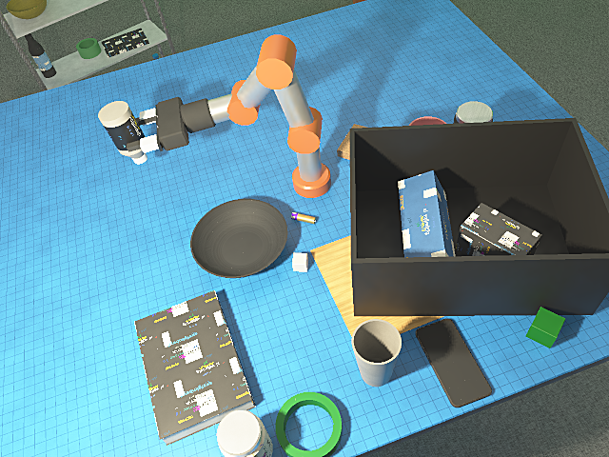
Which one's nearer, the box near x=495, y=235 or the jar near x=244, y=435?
jar
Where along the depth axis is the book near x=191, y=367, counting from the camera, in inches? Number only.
33.6
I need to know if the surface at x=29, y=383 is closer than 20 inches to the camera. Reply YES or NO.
NO.
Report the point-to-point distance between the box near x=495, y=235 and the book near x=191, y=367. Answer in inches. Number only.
22.1
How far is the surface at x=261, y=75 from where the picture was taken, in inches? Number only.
34.1
